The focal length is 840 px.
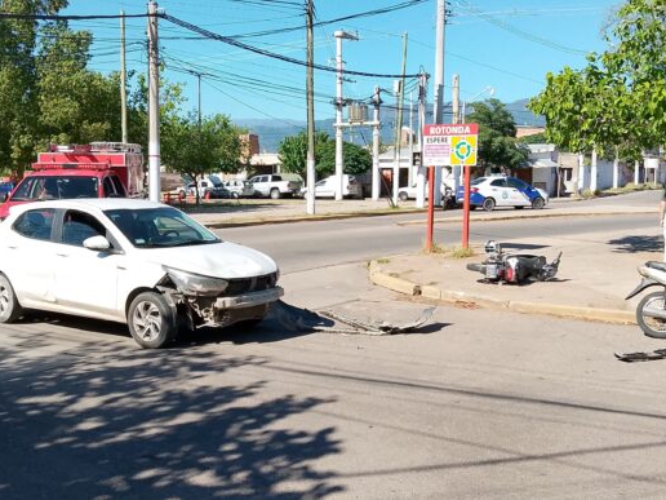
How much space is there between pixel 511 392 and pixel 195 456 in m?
2.80

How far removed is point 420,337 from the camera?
9.02 metres

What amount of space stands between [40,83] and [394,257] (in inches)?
791

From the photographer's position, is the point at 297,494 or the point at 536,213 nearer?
the point at 297,494

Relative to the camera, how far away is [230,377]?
7.11m

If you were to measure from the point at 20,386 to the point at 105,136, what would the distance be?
27594 millimetres

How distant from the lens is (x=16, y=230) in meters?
9.52

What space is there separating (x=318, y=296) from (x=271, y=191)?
46155 millimetres

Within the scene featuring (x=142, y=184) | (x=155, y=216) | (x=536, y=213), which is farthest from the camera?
(x=536, y=213)

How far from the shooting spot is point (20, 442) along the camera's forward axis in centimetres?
537

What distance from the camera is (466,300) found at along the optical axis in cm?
1137

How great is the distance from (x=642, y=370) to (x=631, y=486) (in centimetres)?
303

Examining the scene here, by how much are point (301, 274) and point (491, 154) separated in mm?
42986

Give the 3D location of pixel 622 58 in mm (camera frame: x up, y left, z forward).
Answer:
(3146, -4765, 14022)

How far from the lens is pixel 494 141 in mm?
55115

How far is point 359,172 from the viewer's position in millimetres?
63648

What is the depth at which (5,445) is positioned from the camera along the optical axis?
5.32m

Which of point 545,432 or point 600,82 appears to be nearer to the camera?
point 545,432

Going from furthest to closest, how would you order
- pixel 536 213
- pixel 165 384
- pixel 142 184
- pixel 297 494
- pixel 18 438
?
pixel 536 213 → pixel 142 184 → pixel 165 384 → pixel 18 438 → pixel 297 494

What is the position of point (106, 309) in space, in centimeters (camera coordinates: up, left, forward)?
(-61, 233, 856)

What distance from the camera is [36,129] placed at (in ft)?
102

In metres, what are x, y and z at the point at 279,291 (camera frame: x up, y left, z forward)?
(-0.44, 0.57, 8.84)
